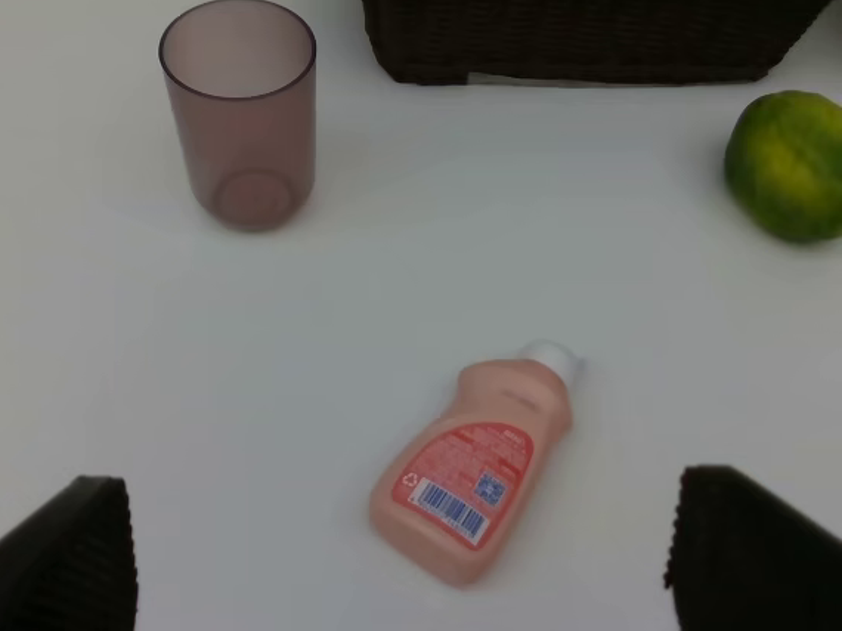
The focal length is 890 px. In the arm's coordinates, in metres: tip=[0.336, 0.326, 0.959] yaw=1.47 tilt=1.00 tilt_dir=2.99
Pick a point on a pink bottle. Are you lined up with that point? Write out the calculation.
Pink bottle: at (474, 469)
Going straight down, the gripper lands: below the image
Error right in the image ≈ 0.054 m
Error up in the image ≈ 0.096 m
Image right, in the arm's axes = (cos(yaw), sin(yaw)) = (cos(1.47), sin(1.47)) = (0.101, 0.995)
Image up, in the arm's axes = (-sin(yaw), cos(yaw)) = (-0.995, 0.101)
Move = error right · image right + error up · image up = 0.054 · (0.101, 0.995) + 0.096 · (-0.995, 0.101) = (-0.090, 0.063) m
Goal = tip + move = (0.336, 0.326) + (-0.090, 0.063) = (0.246, 0.389) m
Distance to move = √((-0.090)² + 0.063²) = 0.110 m
Lined up (within 0.02 m)? 0.110 ≥ 0.02, so no
